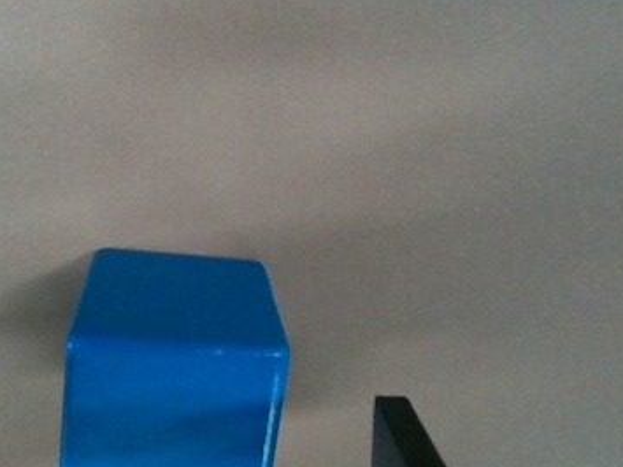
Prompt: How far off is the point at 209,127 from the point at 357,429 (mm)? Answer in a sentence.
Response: The estimated distance from the point at 209,127 to the point at 357,429 is 109 millimetres.

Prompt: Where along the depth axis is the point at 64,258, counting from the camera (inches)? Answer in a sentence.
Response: The point at 64,258 has a depth from the camera of 7.3 inches.

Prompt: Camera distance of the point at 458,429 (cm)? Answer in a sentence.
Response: Seen from the camera, the point at 458,429 lies at a depth of 23.2 centimetres.

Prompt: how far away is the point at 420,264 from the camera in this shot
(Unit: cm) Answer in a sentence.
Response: From where the picture was taken, the point at 420,264 is about 20.8 centimetres away.

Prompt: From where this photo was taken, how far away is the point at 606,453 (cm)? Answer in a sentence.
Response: The point at 606,453 lies at roughly 24.7 centimetres from the camera.

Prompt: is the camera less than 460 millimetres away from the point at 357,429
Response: yep

